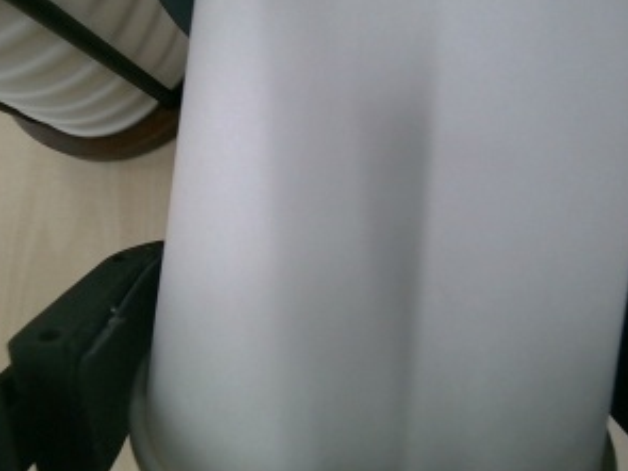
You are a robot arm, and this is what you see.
Q1. Estimate the real-world distance between point [573, 154] and point [69, 440]. Give it in millimeters.
A1. About 77 millimeters.

Q2. How far is point [573, 154] from me, looking through this camera in millimeters?
A2. About 54 millimeters.

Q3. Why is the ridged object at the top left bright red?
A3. It isn't red; the ridged object at the top left is white.

Q4. I want to know how far the spot at [399, 244] is from the camera. Give it in millimeters.
A4. About 54 millimeters.

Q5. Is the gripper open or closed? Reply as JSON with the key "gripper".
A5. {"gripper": "open"}

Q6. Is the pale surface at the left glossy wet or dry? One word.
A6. Dry

Q7. Give the 3D distance separating the spot at [399, 244] and point [109, 374]. Give it in millimeters.
A7. About 46 millimeters.

